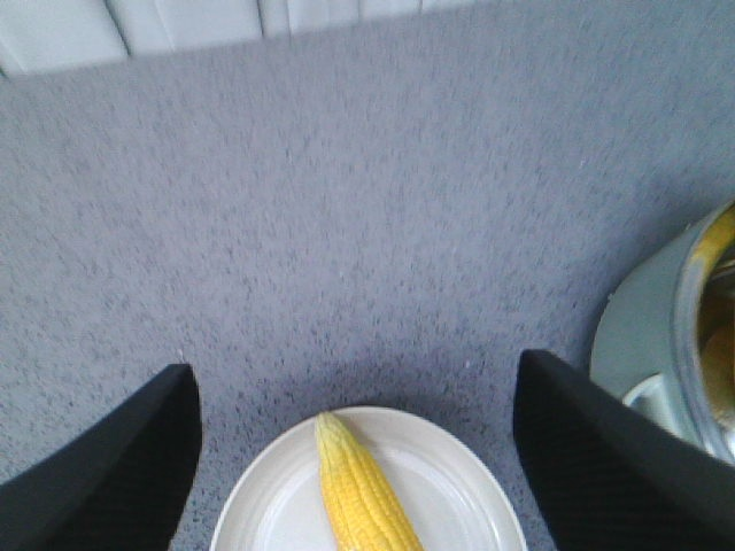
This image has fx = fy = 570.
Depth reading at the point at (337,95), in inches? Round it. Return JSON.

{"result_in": 21}

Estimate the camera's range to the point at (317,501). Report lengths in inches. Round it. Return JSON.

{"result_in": 15}

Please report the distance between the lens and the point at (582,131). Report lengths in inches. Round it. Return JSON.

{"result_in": 20}

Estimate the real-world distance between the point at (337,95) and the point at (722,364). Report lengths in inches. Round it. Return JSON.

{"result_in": 15}

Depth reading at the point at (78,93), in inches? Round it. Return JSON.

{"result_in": 21}

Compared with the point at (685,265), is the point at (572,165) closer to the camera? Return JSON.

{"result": false}

